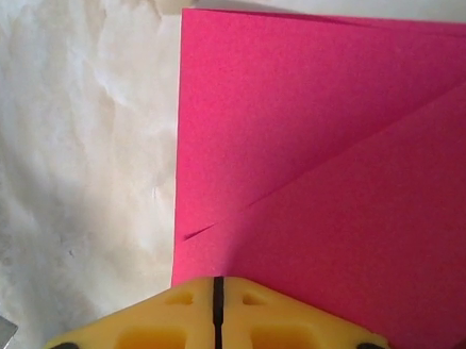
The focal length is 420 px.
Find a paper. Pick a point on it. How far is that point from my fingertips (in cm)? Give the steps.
Where the fingertips would meet: at (221, 298), depth ~ 9.3 cm
Paper: at (368, 162), depth ~ 6.5 cm
Ahead = object depth - fingertip depth = 6.5 - 9.3 = -2.8 cm
Right of the fingertips ~ 2.3 cm
Down from the fingertips ~ -3.2 cm
Total distance = sqrt(ahead**2 + right**2 + down**2) = sqrt((-2.8)**2 + 2.3**2 + (-3.2)**2) = 4.8 cm
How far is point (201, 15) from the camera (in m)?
0.088
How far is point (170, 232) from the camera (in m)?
0.112
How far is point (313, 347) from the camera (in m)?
0.068
